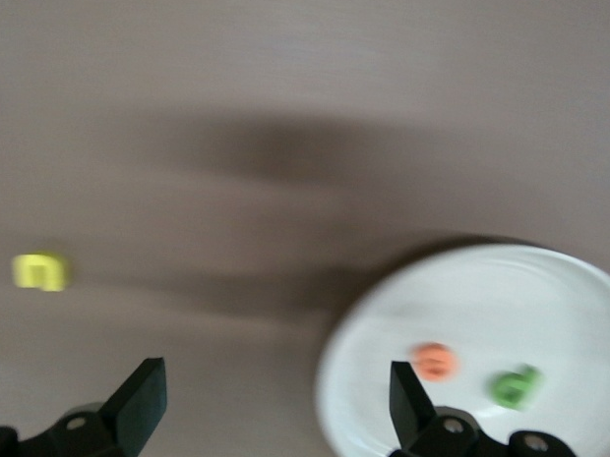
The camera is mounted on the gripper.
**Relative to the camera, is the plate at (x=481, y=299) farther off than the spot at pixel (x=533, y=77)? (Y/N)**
Y

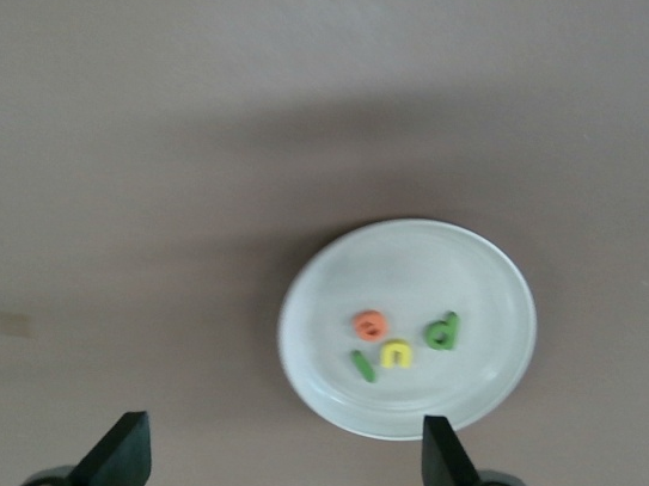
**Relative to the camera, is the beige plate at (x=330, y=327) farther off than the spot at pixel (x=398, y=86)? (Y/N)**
Y

